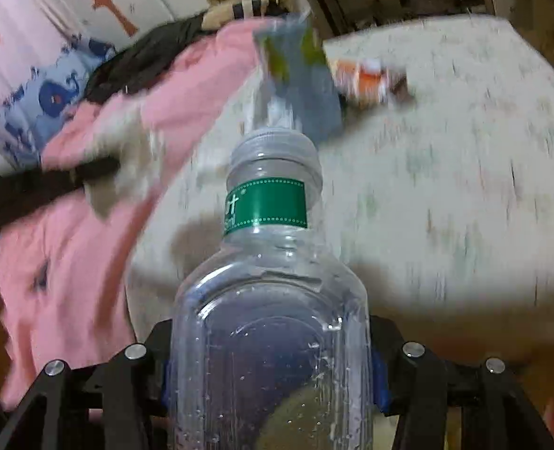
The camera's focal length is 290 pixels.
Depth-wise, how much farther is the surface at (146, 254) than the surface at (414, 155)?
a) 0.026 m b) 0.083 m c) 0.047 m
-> b) 0.083 m
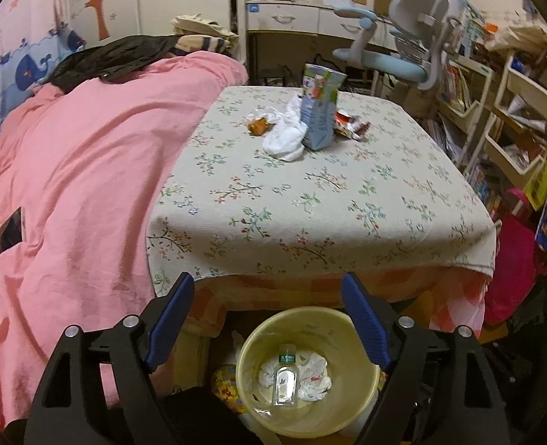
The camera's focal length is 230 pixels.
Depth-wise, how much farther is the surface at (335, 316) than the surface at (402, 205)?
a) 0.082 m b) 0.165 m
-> a) 0.082 m
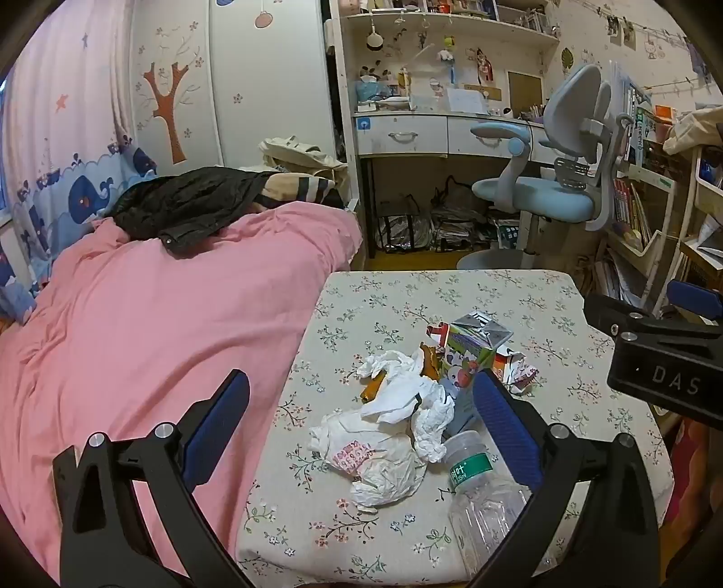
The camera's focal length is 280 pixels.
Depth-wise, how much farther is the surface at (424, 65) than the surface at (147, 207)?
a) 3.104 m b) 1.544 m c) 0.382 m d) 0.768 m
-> c) 0.382 m
